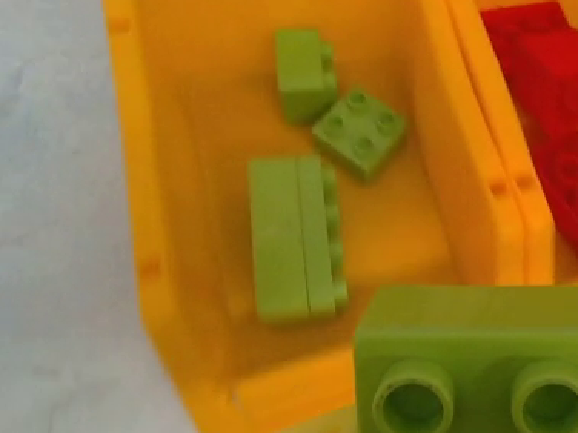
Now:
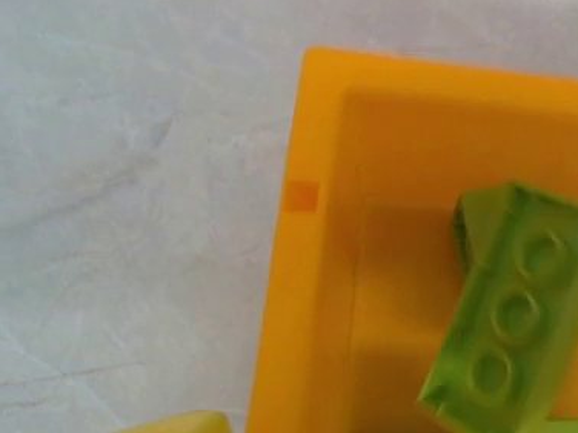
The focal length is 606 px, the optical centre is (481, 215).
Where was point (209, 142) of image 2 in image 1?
[58, 75]
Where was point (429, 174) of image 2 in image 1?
[214, 34]
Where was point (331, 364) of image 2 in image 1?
[179, 147]
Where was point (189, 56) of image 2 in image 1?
[21, 22]
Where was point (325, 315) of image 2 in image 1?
[159, 101]
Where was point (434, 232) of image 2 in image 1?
[240, 89]
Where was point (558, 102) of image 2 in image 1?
out of view
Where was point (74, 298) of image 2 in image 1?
out of view
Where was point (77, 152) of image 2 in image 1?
out of view
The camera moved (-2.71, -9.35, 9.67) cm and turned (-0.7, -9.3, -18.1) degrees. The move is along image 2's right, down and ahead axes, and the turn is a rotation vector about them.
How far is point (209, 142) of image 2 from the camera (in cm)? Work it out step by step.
Match in image 1: (58, 75)
Lens distortion: too large to triangulate
Depth ≈ 20.3 cm
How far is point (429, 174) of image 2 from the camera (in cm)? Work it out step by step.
Match in image 1: (214, 34)
Lens distortion: small
Corrected for the turn = (214, 34) rotated by (0.7, 9.3, 18.1) degrees = (388, -21)
Disparity in y = -21 - 174 = -195 px
Pixels from centre = -21 - 215 = -236 px
Depth = (focal length × move down - pixels from centre × move ahead) / disparity = (606 × (-9.35) - (-236) × 9.67) / (-195) = (-5666.1 - (-2282.12)) / (-195) = -3383.98 / (-195) = 17.4 cm
